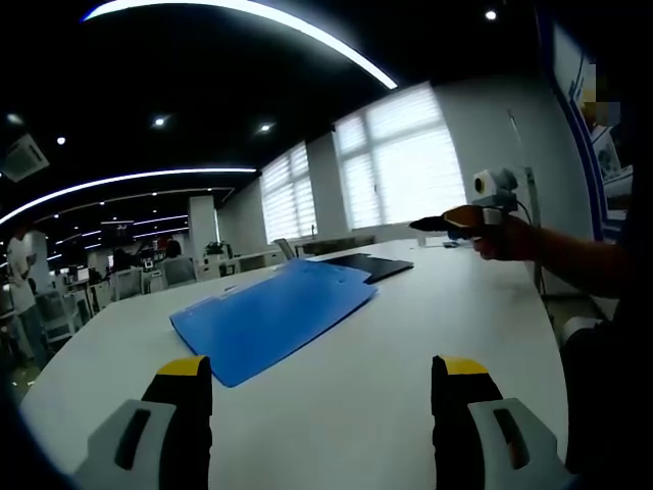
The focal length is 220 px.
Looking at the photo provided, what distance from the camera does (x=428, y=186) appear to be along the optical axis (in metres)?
2.183

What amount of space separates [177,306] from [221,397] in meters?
0.462

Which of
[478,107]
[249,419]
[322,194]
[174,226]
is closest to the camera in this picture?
[249,419]

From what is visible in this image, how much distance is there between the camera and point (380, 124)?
239.5cm

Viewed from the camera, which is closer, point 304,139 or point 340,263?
point 340,263

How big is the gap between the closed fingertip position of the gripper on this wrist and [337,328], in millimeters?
165

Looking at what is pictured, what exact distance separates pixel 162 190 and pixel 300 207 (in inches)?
142.84

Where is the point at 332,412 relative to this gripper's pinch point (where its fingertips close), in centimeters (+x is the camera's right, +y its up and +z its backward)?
(0.8, -6.0, -0.2)

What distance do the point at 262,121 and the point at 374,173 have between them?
2031 mm

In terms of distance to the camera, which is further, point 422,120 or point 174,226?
point 174,226

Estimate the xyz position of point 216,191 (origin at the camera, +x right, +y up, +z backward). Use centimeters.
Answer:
(-318.7, 198.8, -564.1)

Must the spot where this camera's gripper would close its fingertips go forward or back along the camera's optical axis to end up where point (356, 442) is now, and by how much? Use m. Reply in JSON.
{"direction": "back", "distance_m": 0.030}

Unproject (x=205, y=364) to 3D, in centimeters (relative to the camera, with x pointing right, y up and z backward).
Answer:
(-6.0, -5.4, -8.8)

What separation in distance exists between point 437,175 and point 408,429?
254.9 cm

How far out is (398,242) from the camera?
1645 millimetres

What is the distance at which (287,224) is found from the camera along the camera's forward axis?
171.41 inches

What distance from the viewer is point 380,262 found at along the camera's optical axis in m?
0.637

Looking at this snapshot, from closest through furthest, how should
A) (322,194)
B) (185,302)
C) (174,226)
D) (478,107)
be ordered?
1. (185,302)
2. (478,107)
3. (322,194)
4. (174,226)

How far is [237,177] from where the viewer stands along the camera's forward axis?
506.7 cm

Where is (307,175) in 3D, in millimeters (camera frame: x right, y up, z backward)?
(-292, 1482, -3645)

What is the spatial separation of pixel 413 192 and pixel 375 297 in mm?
2347

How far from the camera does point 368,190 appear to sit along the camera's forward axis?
2795 mm

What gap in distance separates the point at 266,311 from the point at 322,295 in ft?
0.341

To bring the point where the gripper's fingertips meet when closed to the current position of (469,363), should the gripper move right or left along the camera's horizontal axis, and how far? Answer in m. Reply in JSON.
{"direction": "right", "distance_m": 0.069}

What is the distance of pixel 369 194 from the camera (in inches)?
110.19

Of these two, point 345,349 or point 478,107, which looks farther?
point 478,107

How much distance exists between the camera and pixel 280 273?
1.562ft
